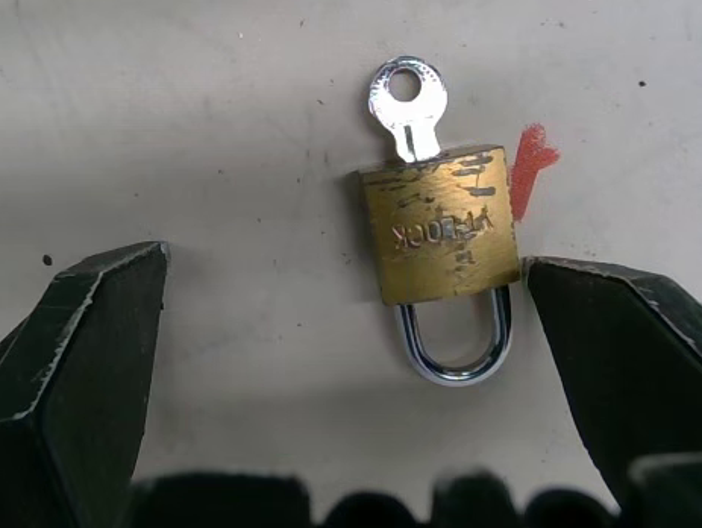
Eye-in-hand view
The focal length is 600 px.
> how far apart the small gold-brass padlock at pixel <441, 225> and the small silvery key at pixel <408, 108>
Roughly 2.2 cm
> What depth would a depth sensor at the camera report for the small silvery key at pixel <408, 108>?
Roughly 10.3 cm
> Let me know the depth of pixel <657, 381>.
Roughly 7.4 cm
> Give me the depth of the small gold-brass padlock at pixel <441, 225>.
Roughly 9.8 cm
